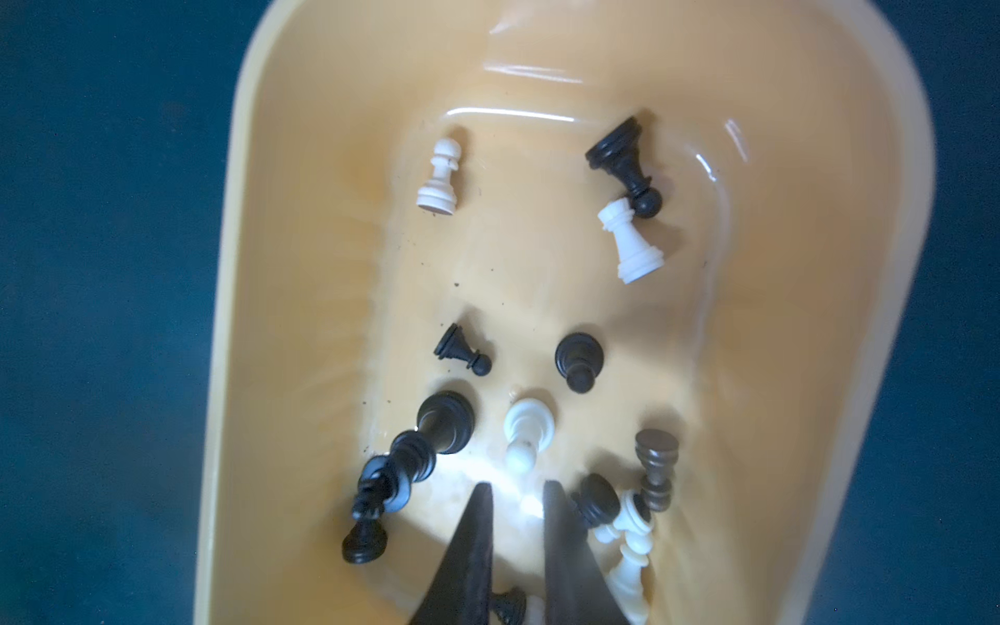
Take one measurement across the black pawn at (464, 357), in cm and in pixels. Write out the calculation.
Real span: about 2.3 cm
Endpoints: (443, 335), (482, 375)
Span in the image = sqrt((482 - 443)^2 + (375 - 335)^2) = 56 px
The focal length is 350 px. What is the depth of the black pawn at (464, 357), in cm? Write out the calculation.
Depth = focal length * real span / span in the image = 350 * 2.3 / 56 = 14.4 cm
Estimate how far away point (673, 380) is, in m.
0.142
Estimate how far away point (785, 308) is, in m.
0.105
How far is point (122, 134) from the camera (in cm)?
18.9
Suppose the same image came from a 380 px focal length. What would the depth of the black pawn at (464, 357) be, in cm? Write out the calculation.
Depth = focal length * real span / span in the image = 380 * 2.3 / 56 = 15.6 cm
